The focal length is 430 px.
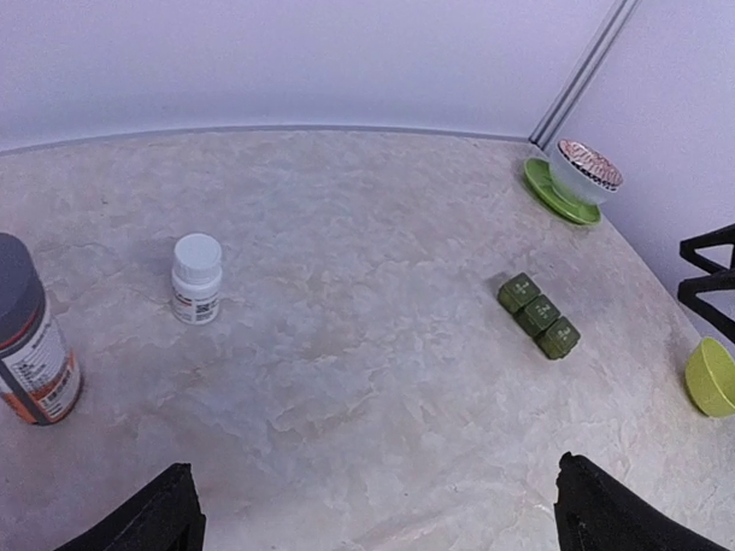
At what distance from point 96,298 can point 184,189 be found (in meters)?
0.14

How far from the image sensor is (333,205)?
15.99 inches

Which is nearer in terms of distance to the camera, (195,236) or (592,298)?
(195,236)

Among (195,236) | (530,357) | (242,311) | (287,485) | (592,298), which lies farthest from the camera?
(592,298)

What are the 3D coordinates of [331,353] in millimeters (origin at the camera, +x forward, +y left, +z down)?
(297, 25, 55)

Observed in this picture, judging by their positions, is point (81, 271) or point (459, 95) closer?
point (81, 271)

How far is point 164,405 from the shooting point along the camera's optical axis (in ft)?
0.75

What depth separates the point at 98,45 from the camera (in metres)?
0.31

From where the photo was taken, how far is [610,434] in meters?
0.33

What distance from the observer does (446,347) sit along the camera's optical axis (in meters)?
0.34

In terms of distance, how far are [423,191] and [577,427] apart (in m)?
0.30

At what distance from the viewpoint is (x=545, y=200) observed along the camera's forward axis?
1.915 ft

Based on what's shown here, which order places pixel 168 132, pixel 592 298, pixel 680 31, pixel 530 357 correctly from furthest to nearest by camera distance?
1. pixel 680 31
2. pixel 592 298
3. pixel 168 132
4. pixel 530 357

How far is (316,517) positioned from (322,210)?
0.878 feet

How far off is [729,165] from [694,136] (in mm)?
80

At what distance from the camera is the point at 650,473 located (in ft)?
1.04

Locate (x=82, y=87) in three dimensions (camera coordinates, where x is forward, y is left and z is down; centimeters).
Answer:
(33.2, 28.6, -18.9)

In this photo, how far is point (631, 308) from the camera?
49.4 cm

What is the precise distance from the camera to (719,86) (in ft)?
1.60

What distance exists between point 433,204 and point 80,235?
0.36 m

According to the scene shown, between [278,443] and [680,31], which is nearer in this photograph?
[278,443]

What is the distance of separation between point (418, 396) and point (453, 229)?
8.36 inches

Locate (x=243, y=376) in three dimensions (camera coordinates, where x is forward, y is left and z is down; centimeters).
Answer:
(26.1, 7.9, 6.5)
